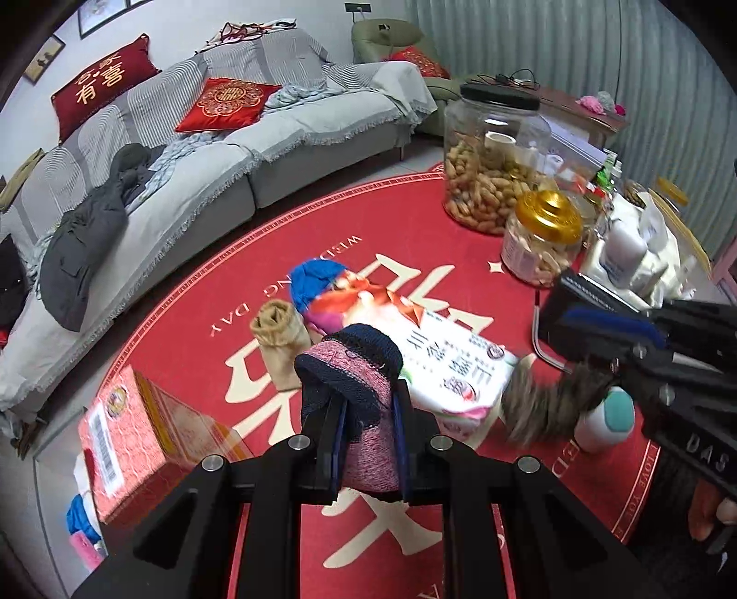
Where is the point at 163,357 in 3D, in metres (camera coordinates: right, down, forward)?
(-0.286, 0.058, 0.312)

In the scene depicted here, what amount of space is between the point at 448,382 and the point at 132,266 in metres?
1.07

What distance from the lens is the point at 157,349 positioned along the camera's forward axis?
1.058ft

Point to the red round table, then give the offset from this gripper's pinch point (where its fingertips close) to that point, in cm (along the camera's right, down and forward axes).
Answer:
(414,553), offset (3.6, 16.2, 4.0)

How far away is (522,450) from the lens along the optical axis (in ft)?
0.69

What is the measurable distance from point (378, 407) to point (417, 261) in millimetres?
289

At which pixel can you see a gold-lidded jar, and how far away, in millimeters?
(541,235), 265 millimeters

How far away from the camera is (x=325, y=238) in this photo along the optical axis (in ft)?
1.35

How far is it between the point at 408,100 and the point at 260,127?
2.308ft

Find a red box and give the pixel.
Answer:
(138, 438)

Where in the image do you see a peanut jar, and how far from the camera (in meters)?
(492, 161), 0.323 meters

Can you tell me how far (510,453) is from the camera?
0.21 meters

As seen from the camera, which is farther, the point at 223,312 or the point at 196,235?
the point at 196,235

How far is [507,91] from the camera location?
0.796 ft

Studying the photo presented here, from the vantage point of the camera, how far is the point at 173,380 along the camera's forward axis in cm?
29.0

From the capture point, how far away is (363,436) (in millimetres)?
96

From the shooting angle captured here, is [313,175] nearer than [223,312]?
No

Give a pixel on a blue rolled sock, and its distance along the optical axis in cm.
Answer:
[313, 281], 31.2 cm

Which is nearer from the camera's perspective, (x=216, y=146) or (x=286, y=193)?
(x=216, y=146)

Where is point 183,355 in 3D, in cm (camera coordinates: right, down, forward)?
(-24.6, 5.4, 31.1)

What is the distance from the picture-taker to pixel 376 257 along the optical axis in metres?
0.37

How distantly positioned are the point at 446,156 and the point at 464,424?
373 millimetres

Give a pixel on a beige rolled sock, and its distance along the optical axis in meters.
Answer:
(277,327), 0.240 meters
